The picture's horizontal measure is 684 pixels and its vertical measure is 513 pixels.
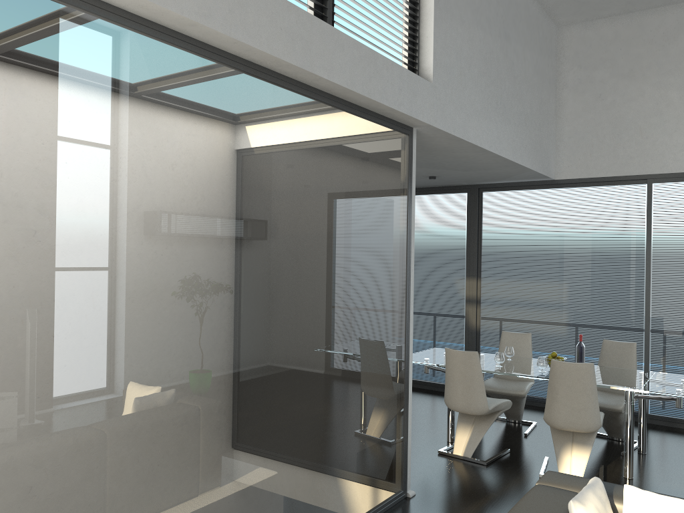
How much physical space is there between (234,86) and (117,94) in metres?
0.66

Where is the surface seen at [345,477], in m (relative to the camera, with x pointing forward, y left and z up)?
(3.66, -0.02, -1.37)

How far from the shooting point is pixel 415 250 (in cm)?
804

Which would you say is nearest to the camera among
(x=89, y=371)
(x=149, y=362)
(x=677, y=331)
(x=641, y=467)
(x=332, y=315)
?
(x=89, y=371)

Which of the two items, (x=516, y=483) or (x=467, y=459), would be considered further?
(x=467, y=459)

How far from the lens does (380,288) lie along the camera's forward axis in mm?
3986

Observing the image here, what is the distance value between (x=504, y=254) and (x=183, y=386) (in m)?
5.49

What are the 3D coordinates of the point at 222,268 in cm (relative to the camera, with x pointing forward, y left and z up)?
(278, 56, -5)

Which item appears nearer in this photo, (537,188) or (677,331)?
(677,331)

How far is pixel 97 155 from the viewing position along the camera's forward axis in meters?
2.24

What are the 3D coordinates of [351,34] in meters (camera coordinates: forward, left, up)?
(3.67, -0.06, 1.38)

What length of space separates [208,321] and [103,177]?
2.65 ft

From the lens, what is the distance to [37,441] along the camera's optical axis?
6.77 feet

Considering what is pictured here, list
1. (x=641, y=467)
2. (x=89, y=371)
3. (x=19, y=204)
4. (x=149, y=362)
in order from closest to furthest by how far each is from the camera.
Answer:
(x=19, y=204) → (x=89, y=371) → (x=149, y=362) → (x=641, y=467)

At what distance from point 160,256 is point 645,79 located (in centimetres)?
602

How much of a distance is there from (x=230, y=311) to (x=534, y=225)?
5205 millimetres

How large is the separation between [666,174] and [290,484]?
17.5 ft

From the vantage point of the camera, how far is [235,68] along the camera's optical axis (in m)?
2.83

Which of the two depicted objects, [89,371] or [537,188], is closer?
[89,371]

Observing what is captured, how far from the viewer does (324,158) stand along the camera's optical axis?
11.3 ft

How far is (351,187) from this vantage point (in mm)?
3680

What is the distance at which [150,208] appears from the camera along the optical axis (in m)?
2.44

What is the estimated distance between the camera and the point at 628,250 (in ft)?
21.6
